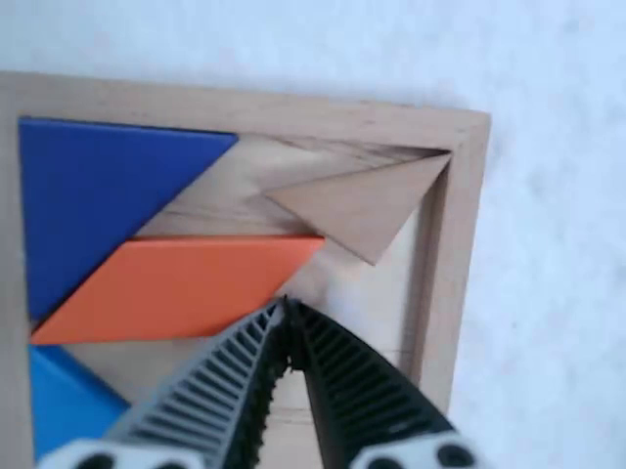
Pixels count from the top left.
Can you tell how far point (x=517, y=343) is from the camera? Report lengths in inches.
It's roughly 5.2 in from the lens.

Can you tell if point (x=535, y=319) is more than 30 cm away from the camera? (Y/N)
N

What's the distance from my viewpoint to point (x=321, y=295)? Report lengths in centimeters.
About 12.6 cm from the camera.

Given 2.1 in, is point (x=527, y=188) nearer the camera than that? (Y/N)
N

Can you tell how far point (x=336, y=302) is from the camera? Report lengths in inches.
It's roughly 5.0 in from the lens.

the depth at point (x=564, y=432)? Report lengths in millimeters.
Somewhere near 141 mm.

